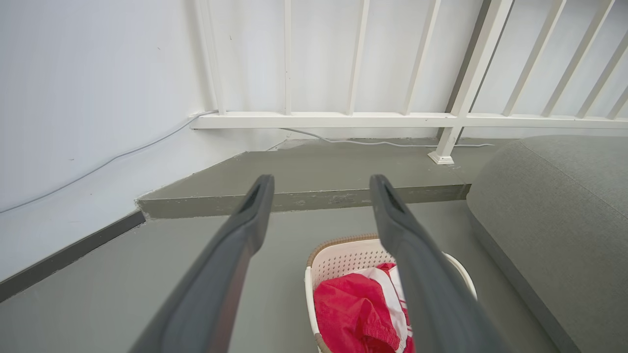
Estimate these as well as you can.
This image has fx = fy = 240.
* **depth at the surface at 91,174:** 0.531 meters.
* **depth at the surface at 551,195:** 0.441 meters.
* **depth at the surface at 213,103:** 0.708 meters.
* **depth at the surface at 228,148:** 0.835 meters.
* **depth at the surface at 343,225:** 0.713 meters.
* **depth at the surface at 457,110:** 0.802 meters.
